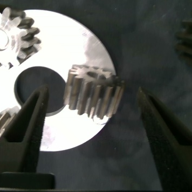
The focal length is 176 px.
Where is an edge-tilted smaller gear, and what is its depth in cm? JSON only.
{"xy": [91, 97], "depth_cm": 11.6}
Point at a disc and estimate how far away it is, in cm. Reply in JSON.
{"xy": [67, 48], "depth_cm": 14.0}
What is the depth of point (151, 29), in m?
0.142
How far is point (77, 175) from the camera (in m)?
0.213
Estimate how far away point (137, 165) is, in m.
0.203
